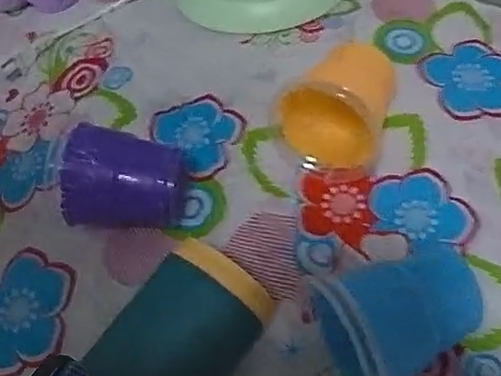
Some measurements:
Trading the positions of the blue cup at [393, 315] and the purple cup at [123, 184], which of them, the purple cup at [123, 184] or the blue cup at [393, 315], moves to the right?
the purple cup

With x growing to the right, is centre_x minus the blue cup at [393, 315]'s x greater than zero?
no

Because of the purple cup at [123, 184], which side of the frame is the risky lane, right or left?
left

